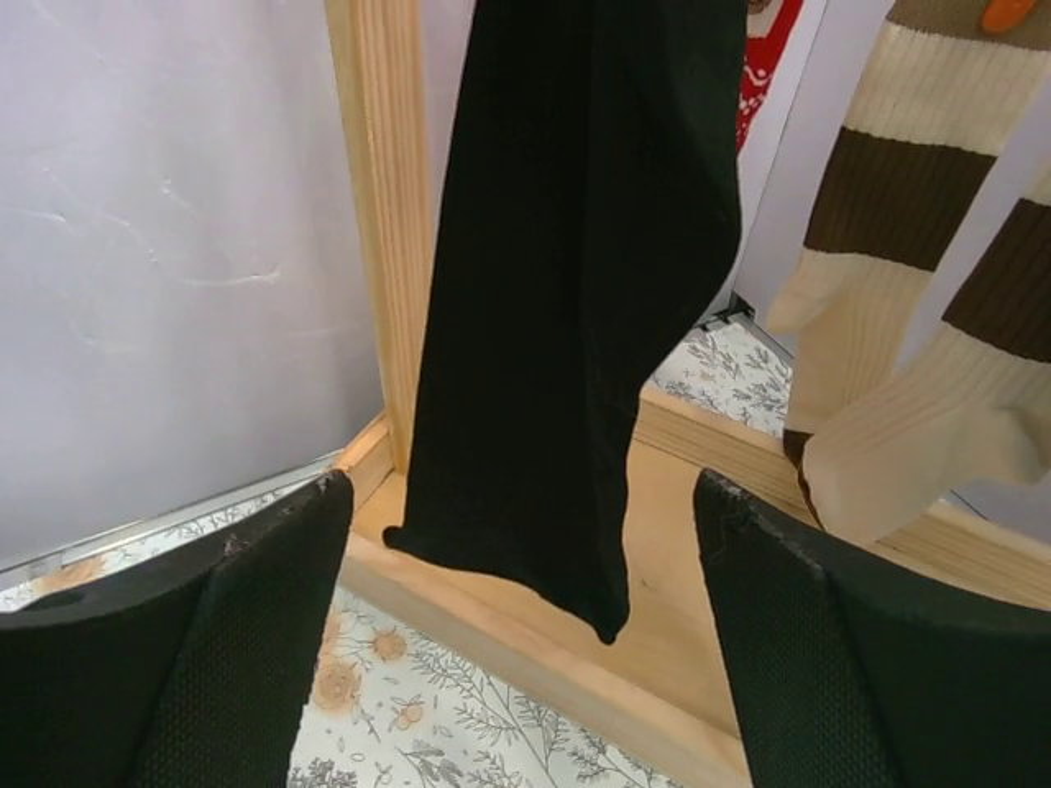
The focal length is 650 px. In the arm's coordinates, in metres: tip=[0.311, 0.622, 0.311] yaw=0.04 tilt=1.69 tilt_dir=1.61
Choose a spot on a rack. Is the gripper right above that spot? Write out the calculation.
Rack: at (537, 655)
Going straight down, the gripper lands: below the image
Error right in the image ~ 0.019 m
Error up in the image ~ 0.067 m
Image right, in the arm's axes = (cos(yaw), sin(yaw)) = (cos(0.04), sin(0.04)) = (0.999, 0.040)
Image up, in the arm's axes = (-sin(yaw), cos(yaw)) = (-0.040, 0.999)
Move = error right * image right + error up * image up = 0.019 * (0.999, 0.040) + 0.067 * (-0.040, 0.999) = (0.016, 0.068) m
Target = tip + move = (0.311, 0.622) + (0.016, 0.068) = (0.327, 0.690) m
Length of the move = sqrt(0.016**2 + 0.068**2) = 0.070 m
Lined up (within 0.02 m)? 0.070 >= 0.02, so no
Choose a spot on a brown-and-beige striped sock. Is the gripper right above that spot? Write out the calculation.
Brown-and-beige striped sock: at (943, 94)
Going straight down, the gripper lands: below the image
Error right in the image ~ 0.193 m
Error up in the image ~ 0.214 m
Image right, in the arm's axes = (cos(yaw), sin(yaw)) = (cos(0.04), sin(0.04)) = (0.999, 0.040)
Image up, in the arm's axes = (-sin(yaw), cos(yaw)) = (-0.040, 0.999)
Move = error right * image right + error up * image up = 0.193 * (0.999, 0.040) + 0.214 * (-0.040, 0.999) = (0.184, 0.222) m
Target = tip + move = (0.311, 0.622) + (0.184, 0.222) = (0.495, 0.844) m
Length of the move = sqrt(0.184**2 + 0.222**2) = 0.288 m
Lined up (within 0.02 m)? 0.288 >= 0.02, so no
